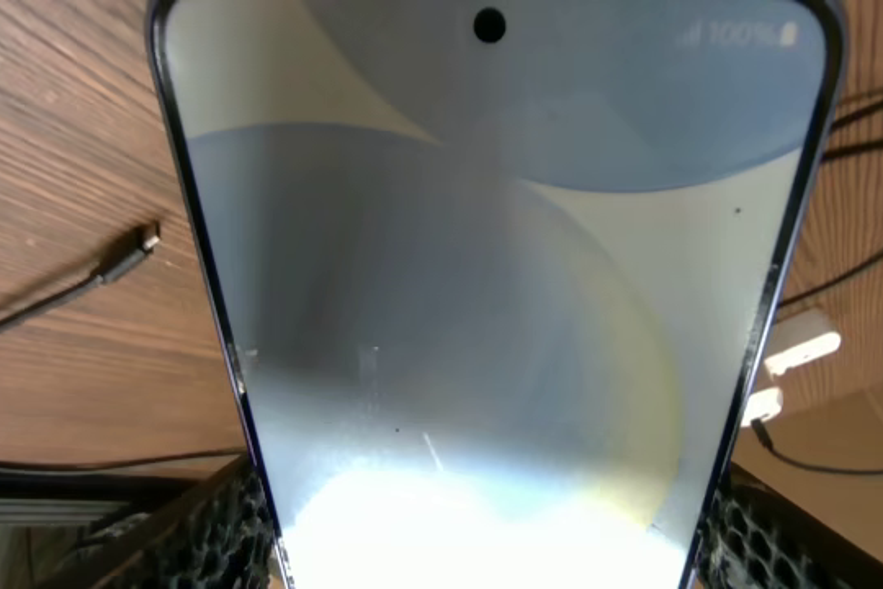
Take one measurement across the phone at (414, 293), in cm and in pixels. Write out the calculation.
Physical span ≈ 7.6 cm
Edge pixels: (210, 293), (779, 293)
Span in pixels = 779 - 210 = 569 px
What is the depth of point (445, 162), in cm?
6.4
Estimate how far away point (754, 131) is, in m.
0.060
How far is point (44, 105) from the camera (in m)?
0.147
